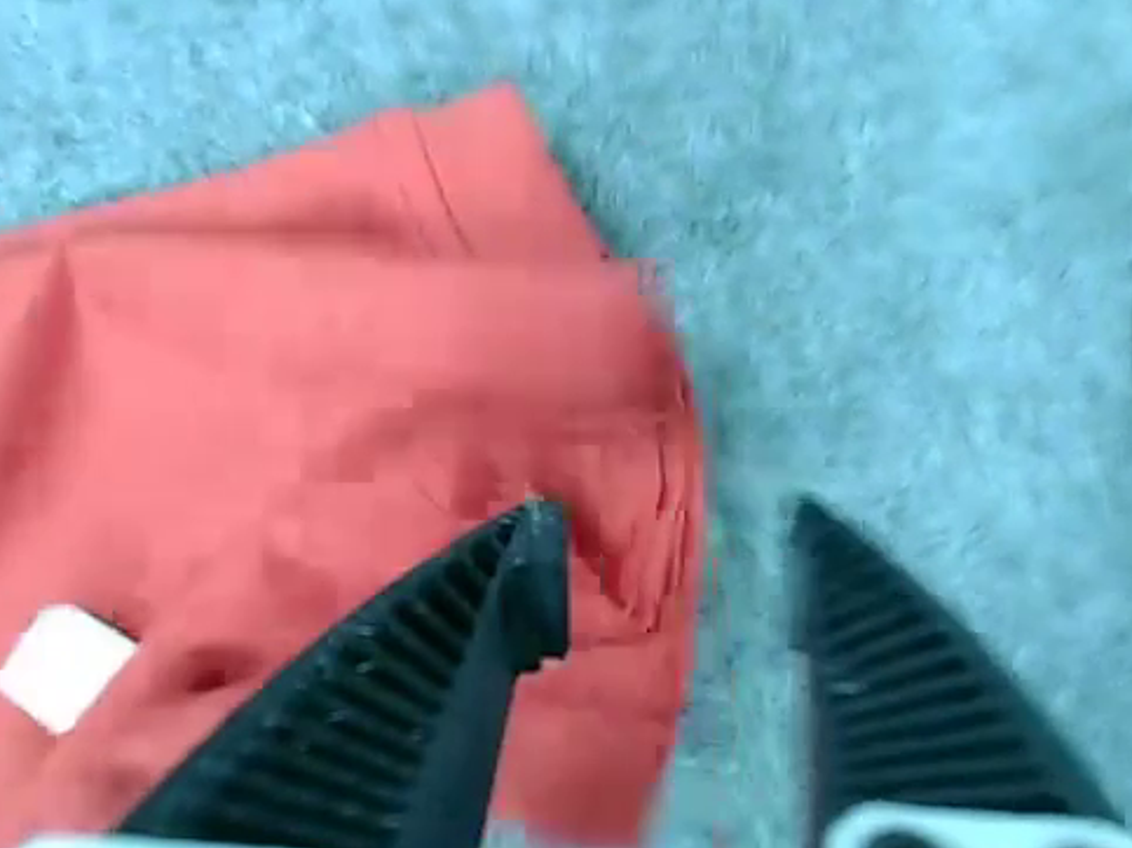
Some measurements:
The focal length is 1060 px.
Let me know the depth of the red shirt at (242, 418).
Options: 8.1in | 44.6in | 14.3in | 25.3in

8.1in

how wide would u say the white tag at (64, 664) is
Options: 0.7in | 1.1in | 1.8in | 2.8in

0.7in

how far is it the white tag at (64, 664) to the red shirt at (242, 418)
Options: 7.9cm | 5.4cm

5.4cm

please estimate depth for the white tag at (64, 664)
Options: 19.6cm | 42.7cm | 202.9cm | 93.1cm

19.6cm

